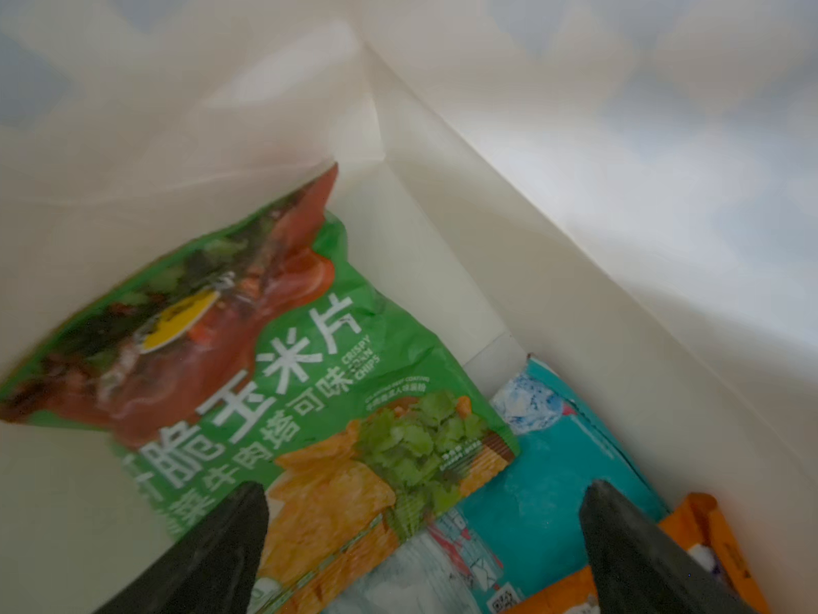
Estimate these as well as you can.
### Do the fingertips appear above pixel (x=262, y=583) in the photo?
yes

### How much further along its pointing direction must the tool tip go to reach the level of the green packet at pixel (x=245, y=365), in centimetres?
1.8

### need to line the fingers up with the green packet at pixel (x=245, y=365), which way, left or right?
left

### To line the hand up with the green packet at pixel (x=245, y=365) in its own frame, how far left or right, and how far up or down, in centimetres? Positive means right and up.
-5.1, 3.0

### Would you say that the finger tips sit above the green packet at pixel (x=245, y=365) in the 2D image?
no

